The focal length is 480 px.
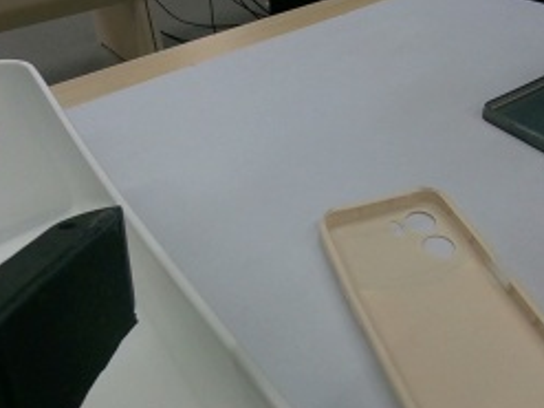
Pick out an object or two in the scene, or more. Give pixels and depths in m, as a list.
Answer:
- bin (14,179): 0.280 m
- beige case (463,331): 0.223 m

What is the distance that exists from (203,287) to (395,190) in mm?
135

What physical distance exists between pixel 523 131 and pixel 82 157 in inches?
11.78

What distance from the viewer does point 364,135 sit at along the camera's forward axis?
353 mm

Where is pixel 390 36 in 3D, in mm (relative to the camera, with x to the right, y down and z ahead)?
(125, -176, 488)

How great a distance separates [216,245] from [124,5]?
1.728 metres

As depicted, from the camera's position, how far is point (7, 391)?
0.062 meters

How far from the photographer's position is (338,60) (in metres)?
0.452

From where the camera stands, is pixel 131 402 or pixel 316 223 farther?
pixel 316 223

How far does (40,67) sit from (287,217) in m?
2.108

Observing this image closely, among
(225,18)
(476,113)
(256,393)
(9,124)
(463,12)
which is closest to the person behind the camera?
(256,393)

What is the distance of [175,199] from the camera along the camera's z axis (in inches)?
12.23

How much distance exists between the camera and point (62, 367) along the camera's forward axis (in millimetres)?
72

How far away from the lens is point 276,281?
25.5 cm

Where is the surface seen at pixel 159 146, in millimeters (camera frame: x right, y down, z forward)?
(-81, -42, 358)

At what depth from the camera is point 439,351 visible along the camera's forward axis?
0.708ft

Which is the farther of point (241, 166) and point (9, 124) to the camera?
point (241, 166)

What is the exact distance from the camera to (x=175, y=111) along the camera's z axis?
15.55 inches
